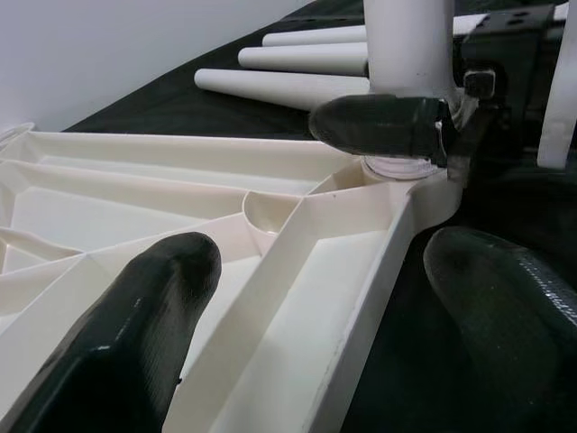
> How far is point (256,32) from me, looking through this camera? In centimetres, please. Tell me briefly.
I'd estimate 65.4 cm.
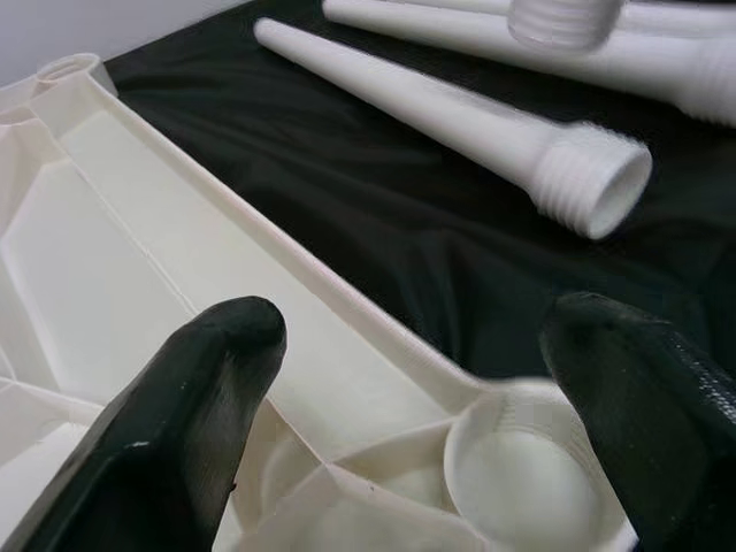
> How far is point (691,393) from me, looking through this camera? In centimetres, please. Tell me briefly.
I'd estimate 6.2 cm.
